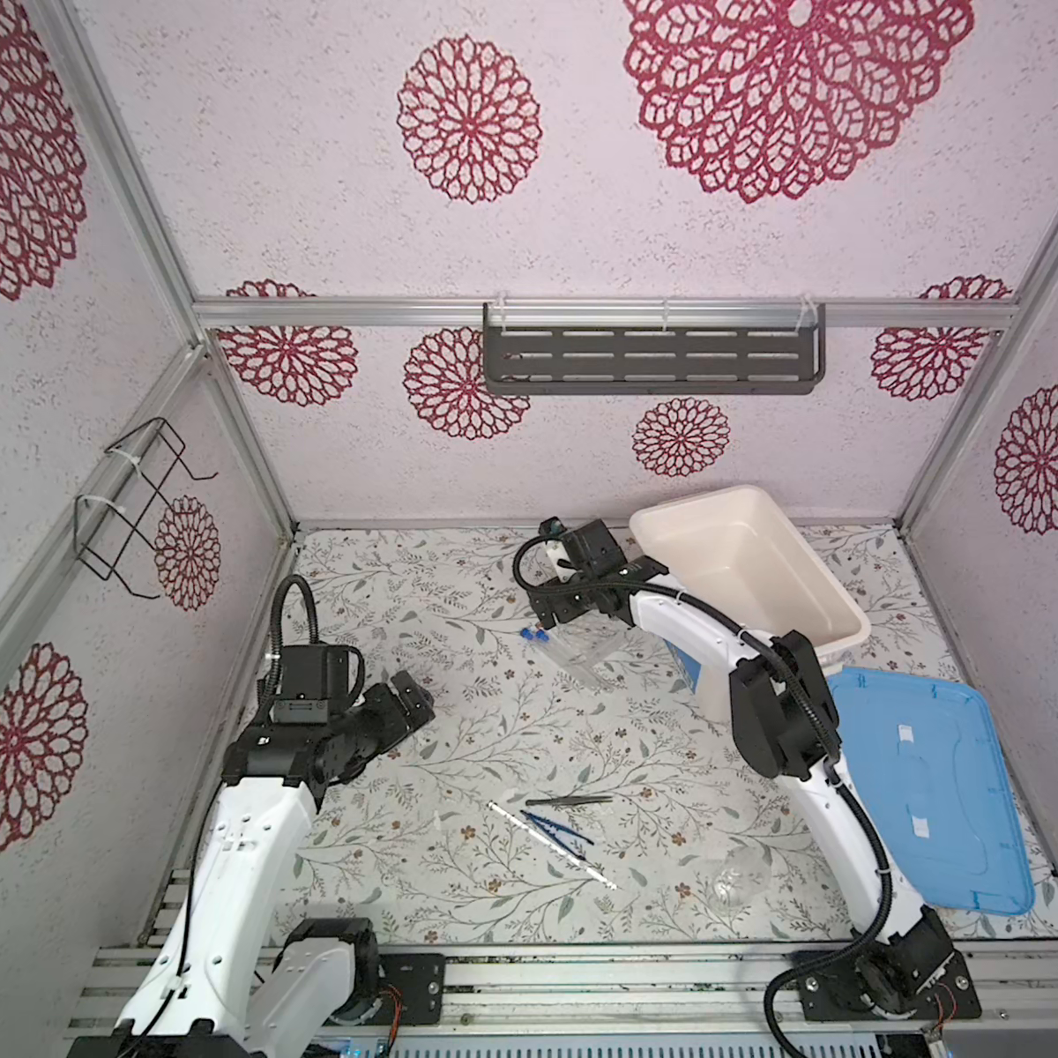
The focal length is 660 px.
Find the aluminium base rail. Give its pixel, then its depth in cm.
(667, 992), 76.8 cm
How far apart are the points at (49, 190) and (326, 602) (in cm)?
63.6
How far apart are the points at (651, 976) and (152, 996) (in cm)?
55.4
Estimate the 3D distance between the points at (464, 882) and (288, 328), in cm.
83.0
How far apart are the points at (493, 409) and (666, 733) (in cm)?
59.7
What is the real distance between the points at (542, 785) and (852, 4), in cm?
98.8
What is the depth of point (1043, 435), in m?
0.940
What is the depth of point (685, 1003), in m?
0.750
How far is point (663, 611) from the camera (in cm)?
74.2
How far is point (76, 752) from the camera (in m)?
0.750
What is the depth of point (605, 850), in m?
0.859
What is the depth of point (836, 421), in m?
1.126
